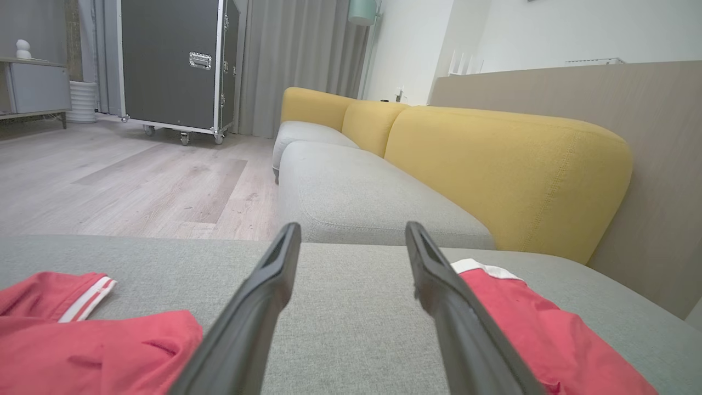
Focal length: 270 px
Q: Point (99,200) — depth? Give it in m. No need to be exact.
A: 1.1 m.
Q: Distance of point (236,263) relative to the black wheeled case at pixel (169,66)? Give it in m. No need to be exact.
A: 2.4 m.
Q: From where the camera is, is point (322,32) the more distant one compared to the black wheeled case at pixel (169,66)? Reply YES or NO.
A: YES.
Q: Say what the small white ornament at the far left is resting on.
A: The small white ornament is on top of the low cabinet.
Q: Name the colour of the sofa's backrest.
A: Yellow
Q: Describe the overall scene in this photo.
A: A gripper with two dark fingers is held over a grey upholstered seat, with red fabric on its left and right sides. Beyond it, a sofa with yellow backrests and grey seats runs along a wood-toned partition. In the background are a wheeled black case, grey curtains and a low cabinet on a light wood floor.
